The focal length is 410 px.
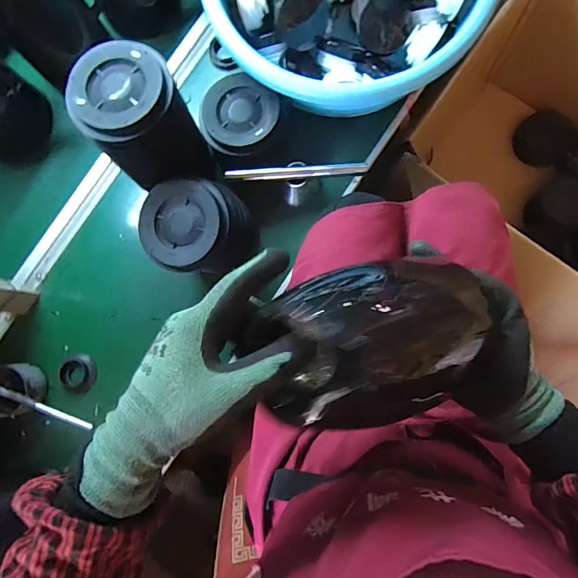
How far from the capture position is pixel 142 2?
577 millimetres

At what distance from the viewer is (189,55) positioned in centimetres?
61.8

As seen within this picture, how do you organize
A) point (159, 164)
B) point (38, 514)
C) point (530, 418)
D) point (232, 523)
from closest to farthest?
point (38, 514) → point (530, 418) → point (159, 164) → point (232, 523)

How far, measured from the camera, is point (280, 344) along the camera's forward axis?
26.5 centimetres

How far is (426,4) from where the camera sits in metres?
0.546

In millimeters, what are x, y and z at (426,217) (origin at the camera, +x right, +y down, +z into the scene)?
(176, -91, 519)

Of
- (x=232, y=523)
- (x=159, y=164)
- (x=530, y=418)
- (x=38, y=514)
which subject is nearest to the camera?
(x=38, y=514)

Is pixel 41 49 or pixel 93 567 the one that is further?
pixel 41 49

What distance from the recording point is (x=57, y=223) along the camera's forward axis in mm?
626

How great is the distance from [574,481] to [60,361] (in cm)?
63.8

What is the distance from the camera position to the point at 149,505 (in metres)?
0.278

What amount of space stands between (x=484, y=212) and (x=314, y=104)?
0.886ft

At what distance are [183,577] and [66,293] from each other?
920mm

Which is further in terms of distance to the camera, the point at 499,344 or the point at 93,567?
the point at 499,344

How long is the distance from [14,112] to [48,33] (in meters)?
0.119

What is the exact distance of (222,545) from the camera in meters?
0.618

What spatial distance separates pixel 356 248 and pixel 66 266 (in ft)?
1.451

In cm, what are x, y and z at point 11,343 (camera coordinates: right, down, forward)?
(-41.0, 8.0, 60.3)

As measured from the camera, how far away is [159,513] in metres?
0.289

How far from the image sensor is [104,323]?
2.053 ft

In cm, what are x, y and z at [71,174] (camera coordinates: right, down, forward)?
(-34.9, -18.4, 65.2)

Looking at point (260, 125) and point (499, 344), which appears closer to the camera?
point (499, 344)

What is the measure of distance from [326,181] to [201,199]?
8.37 inches
